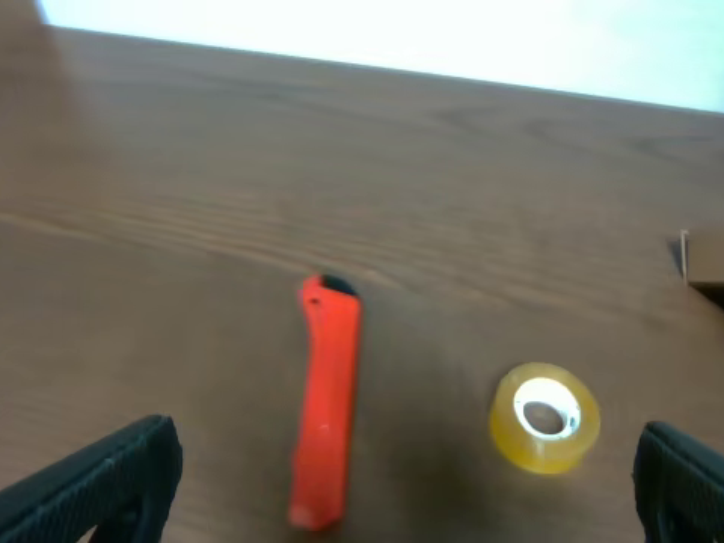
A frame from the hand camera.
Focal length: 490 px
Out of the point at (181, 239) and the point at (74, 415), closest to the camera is the point at (74, 415).
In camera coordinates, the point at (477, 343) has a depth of 0.298 m.
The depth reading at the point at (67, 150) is 0.446 m.
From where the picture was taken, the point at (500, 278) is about 0.337 m away.
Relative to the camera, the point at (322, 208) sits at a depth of 0.391 m.
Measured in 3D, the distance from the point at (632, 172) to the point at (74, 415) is 0.464 m.
